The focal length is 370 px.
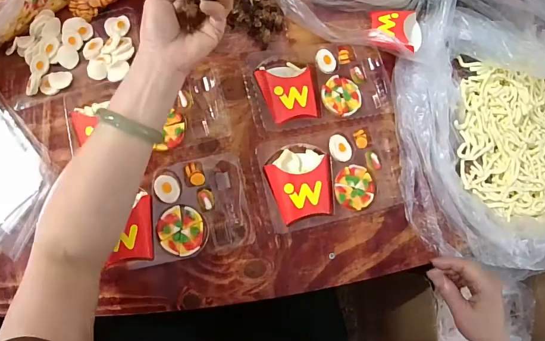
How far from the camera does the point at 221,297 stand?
0.416m

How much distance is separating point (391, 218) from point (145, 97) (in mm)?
348

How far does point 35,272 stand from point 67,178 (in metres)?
0.092

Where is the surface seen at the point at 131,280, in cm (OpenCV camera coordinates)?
(-16.5, 13.3, 39.9)

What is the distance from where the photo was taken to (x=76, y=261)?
0.281m

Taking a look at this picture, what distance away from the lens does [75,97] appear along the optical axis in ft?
1.399

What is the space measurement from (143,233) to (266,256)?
0.491ft

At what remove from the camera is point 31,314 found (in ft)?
0.714

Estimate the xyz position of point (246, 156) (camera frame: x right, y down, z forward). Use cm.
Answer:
(-3.2, -1.7, 45.0)

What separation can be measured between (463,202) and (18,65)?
668 millimetres

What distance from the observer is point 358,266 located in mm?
454

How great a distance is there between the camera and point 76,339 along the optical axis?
0.216 m

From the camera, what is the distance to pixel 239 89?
46.9 centimetres

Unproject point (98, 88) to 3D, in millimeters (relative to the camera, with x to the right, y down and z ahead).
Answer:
(-229, -110, 438)

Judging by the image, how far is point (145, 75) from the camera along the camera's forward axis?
319mm

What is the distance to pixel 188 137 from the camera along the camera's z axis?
43.7 cm

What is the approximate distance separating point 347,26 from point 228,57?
0.192m
